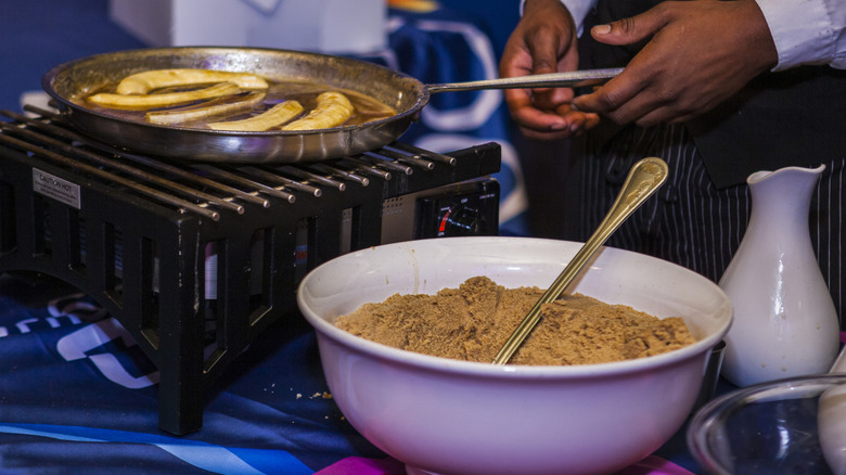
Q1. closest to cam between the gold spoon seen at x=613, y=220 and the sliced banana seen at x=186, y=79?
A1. The gold spoon

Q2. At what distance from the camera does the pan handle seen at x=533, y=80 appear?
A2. Approximately 100.7 cm

